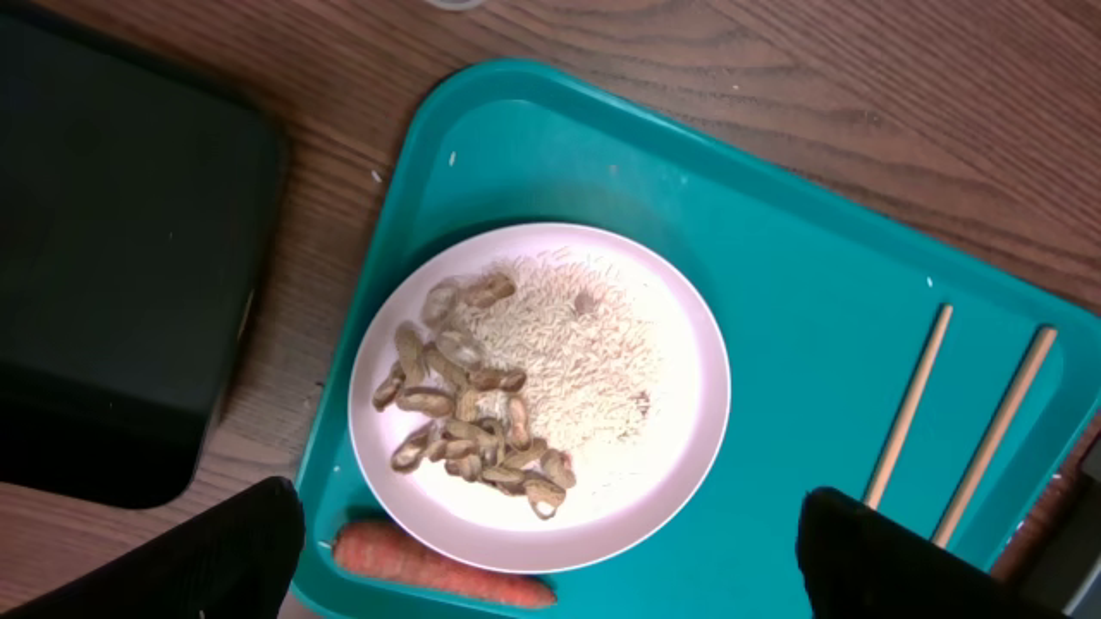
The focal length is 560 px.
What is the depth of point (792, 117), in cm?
27.1
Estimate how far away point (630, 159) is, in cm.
26.4
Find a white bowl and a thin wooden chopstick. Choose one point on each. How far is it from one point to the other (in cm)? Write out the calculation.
White bowl: at (479, 525), depth ≈ 29.8 cm
Thin wooden chopstick: at (1045, 337), depth ≈ 31.5 cm
Offset across the image ≈ 33.5 cm
Depth offset = 31.5 - 29.8 = 1.7 cm
Total distance = √(offset across the image² + depth offset²) = √(33.5² + 1.7²) = 33.5 cm
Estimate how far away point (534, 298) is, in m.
0.27
